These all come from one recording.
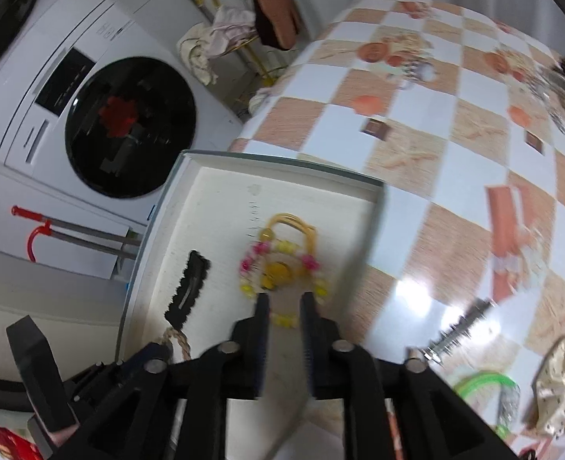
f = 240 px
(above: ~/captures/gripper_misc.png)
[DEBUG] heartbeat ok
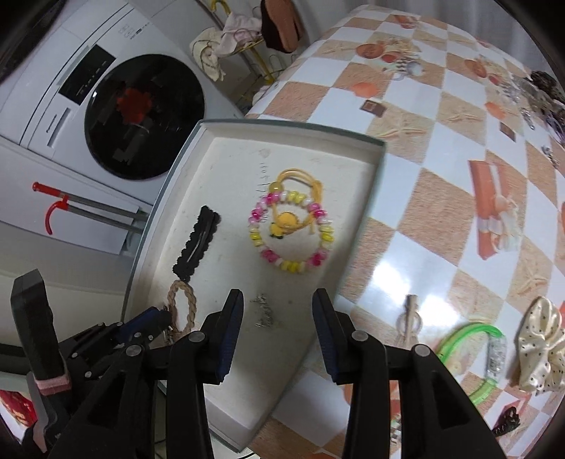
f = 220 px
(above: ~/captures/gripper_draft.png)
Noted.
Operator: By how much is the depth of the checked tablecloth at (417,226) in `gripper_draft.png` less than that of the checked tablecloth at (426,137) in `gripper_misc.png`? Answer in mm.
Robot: 28
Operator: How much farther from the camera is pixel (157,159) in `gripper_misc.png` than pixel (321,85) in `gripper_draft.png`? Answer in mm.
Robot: 554
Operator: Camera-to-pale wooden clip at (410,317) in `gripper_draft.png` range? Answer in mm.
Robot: 138
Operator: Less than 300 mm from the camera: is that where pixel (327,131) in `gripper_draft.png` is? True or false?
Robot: true
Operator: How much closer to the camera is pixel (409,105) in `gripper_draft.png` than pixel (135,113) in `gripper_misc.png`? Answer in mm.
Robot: 446
